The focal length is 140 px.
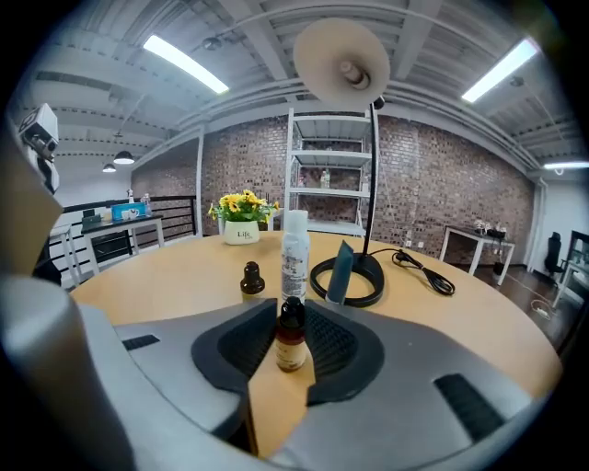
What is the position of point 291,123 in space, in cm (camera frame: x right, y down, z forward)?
(-0.1, -126.1, 141.3)

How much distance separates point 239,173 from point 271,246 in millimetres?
2491

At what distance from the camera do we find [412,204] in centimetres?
178.3

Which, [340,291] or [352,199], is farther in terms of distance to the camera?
[352,199]

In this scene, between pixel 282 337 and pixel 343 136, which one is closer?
pixel 282 337

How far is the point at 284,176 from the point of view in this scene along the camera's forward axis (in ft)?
7.427

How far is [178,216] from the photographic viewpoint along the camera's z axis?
2585mm

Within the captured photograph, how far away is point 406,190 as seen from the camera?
177.8 centimetres

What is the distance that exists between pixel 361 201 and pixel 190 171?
12.498 ft

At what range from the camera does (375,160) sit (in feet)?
0.928

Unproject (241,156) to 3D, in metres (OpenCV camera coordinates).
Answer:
(-0.953, -1.398, 2.397)

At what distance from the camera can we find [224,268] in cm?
30.2

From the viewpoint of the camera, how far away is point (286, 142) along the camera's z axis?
84.24 inches

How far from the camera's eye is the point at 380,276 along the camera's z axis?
0.254 m

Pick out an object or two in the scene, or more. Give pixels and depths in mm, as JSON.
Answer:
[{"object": "flowerpot", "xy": [241, 236], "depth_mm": 456}, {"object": "dropper bottle", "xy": [292, 343], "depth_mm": 101}]

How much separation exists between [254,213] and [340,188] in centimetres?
192.6

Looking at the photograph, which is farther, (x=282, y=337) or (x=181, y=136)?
(x=181, y=136)

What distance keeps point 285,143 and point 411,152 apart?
2106 millimetres
